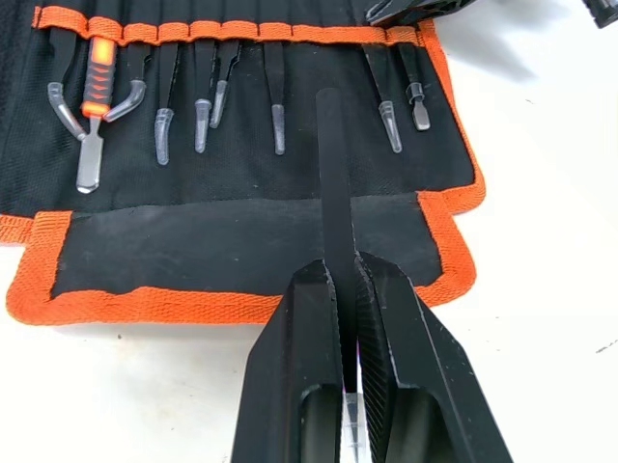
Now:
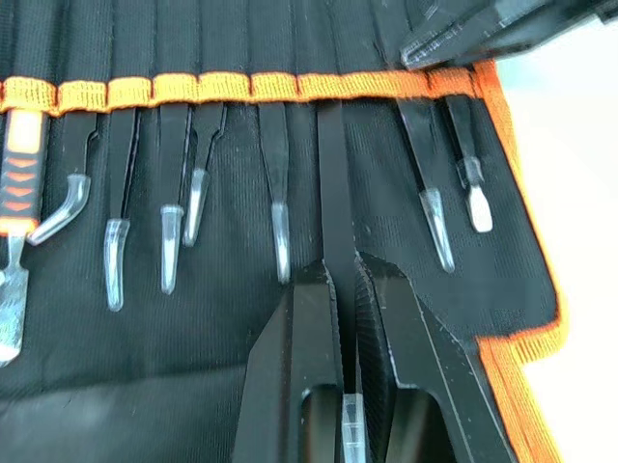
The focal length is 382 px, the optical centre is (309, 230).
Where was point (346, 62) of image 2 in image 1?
[327, 20]
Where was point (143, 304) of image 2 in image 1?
[182, 162]
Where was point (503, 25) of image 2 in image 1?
out of view
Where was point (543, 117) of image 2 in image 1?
[473, 65]
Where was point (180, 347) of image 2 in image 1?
[207, 189]
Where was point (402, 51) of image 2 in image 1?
[366, 11]
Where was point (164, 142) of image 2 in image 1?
[198, 63]
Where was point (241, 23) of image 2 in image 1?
out of view
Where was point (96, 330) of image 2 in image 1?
[149, 175]
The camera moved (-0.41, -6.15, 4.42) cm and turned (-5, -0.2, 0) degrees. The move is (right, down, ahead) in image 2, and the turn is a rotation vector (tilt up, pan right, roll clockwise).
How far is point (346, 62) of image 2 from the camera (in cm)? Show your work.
Same point in image 1: (327, 20)
Lens distortion: small
Without the rotation = (327, 20) rotated by (5, 0.2, 0) degrees = (329, -26)
Parallax in y = -26 - 62 = -88 px
Pixels from centre = -26 - 230 = -256 px
Depth = (focal length * move down - pixels from centre * move ahead) / parallax = (382 * (-6.15) - (-256) * 4.42) / (-88) = (-2349.3 - (-1131.52)) / (-88) = -1217.78 / (-88) = 13.8 cm
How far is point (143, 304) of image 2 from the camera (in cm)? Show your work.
Same point in image 1: (182, 162)
Lens distortion: small
Without the rotation = (182, 162) rotated by (5, 0.2, 0) degrees = (181, 127)
Parallax in y = 127 - 304 = -177 px
Pixels from centre = 127 - 230 = -103 px
Depth = (focal length * move down - pixels from centre * move ahead) / parallax = (382 * (-6.15) - (-103) * 4.42) / (-177) = (-2349.3 - (-455.26)) / (-177) = -1894.04 / (-177) = 10.7 cm
